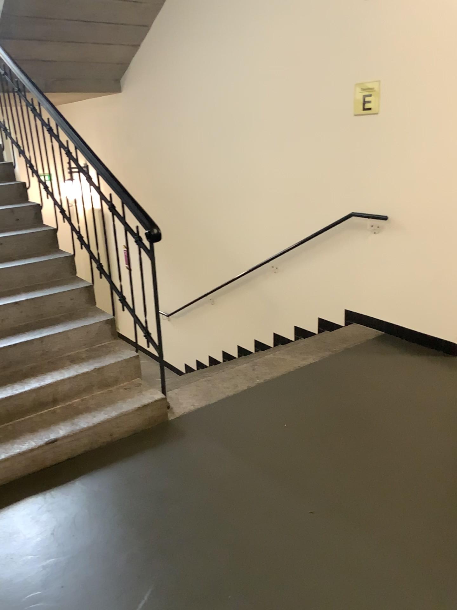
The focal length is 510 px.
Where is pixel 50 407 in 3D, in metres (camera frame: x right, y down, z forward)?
(-0.94, 0.58, 2.68)

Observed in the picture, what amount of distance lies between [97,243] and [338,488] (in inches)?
83.3

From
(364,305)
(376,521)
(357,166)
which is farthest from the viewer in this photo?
(364,305)

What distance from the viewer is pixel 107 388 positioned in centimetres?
283

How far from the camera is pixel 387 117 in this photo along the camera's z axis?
11.3 ft

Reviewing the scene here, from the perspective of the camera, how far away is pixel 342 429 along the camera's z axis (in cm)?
266

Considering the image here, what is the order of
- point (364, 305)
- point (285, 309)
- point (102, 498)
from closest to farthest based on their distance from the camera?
point (102, 498) → point (364, 305) → point (285, 309)

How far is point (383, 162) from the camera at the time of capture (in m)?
3.58

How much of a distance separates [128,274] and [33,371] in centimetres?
79

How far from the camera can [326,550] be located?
1887 millimetres

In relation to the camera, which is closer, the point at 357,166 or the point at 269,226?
the point at 357,166

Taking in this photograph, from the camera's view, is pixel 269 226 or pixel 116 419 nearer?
pixel 116 419

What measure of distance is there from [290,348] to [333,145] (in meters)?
1.60

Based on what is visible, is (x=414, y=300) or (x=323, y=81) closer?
(x=414, y=300)

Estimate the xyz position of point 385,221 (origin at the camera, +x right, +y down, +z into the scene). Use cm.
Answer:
(115, -56, 368)

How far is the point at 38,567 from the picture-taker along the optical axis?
1.87m

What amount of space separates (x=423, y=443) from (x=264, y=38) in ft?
11.4

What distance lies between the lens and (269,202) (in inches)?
184

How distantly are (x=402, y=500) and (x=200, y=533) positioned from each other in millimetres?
857

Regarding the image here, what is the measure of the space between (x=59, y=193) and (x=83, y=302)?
3.30 ft

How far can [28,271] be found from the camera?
3.39 meters

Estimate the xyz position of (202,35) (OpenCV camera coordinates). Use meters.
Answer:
(-0.24, -2.55, 4.91)

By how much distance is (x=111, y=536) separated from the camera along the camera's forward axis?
1990 millimetres
